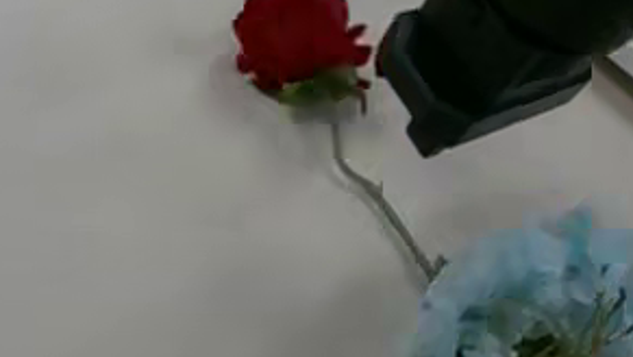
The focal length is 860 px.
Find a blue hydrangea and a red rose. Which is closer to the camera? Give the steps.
Blue hydrangea: pixel (601, 299), depth ≈ 46.7 cm
Red rose: pixel (286, 27), depth ≈ 52.8 cm
Comparison: 46.7 < 52.8
Closer: blue hydrangea
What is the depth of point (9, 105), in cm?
46.0
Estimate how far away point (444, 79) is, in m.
0.387
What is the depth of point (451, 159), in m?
0.580
